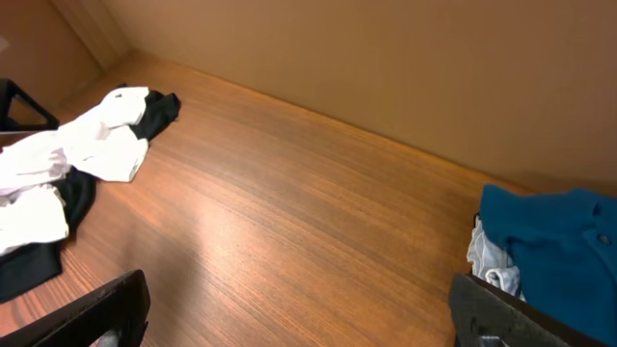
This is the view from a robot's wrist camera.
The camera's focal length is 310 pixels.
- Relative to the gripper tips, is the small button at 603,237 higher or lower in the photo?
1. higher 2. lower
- 1
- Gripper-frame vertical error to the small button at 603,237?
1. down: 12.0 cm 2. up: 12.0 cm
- 1
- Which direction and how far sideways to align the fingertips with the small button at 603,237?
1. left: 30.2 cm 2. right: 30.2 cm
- 2
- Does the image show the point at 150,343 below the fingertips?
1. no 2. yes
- 2
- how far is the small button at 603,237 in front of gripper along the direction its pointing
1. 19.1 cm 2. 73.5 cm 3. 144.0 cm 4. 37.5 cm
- 1
